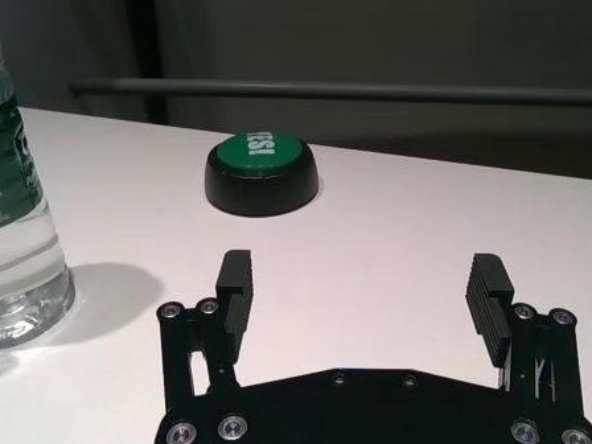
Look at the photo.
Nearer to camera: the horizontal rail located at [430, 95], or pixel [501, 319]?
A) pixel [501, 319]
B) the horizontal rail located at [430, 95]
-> A) pixel [501, 319]
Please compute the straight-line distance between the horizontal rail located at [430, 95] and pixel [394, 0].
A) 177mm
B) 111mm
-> A) 177mm
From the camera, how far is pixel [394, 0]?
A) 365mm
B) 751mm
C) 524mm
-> B) 751mm
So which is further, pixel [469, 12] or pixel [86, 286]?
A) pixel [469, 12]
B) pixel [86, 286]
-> A) pixel [469, 12]
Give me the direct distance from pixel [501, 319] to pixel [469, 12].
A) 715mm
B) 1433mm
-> A) 715mm
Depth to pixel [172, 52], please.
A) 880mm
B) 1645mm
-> A) 880mm
